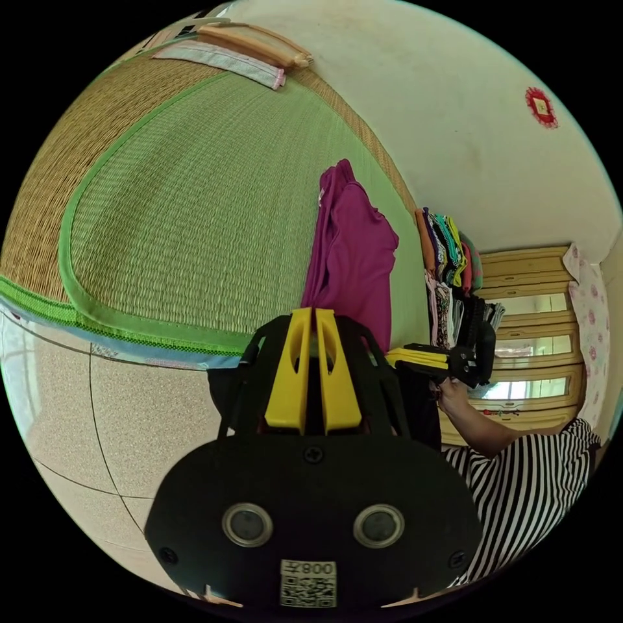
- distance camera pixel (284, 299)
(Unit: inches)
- approx. 11.2 inches
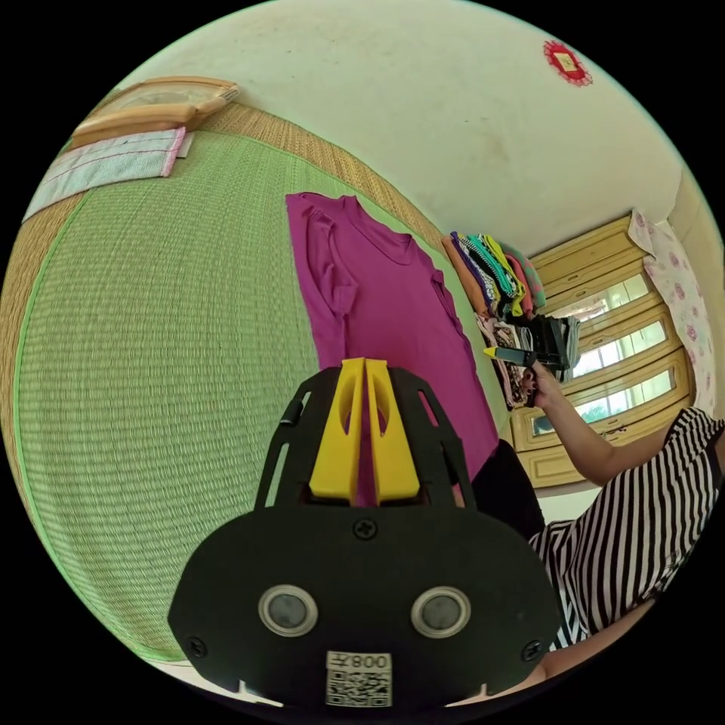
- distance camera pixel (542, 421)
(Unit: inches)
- approx. 69.7 inches
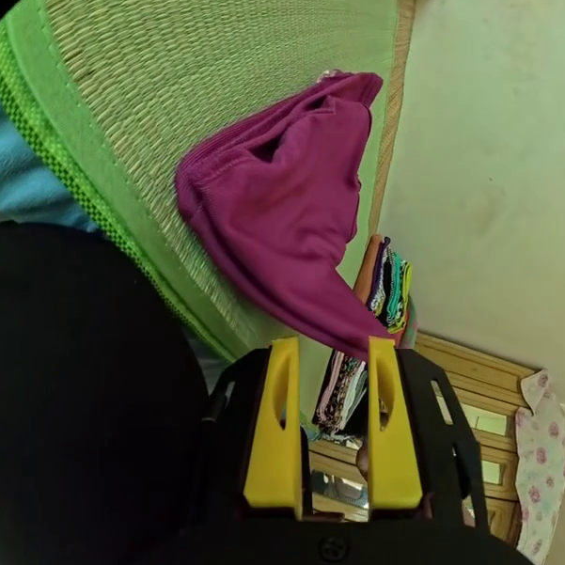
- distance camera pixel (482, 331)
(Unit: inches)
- approx. 80.1 inches
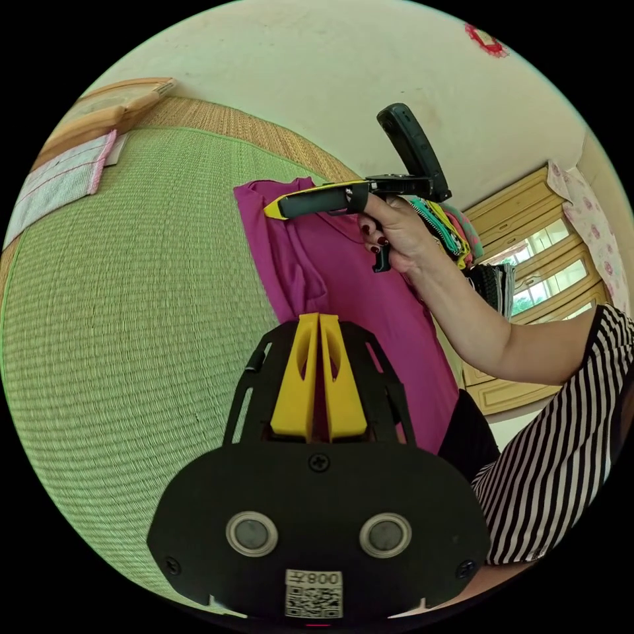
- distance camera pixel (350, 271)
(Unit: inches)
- approx. 17.0 inches
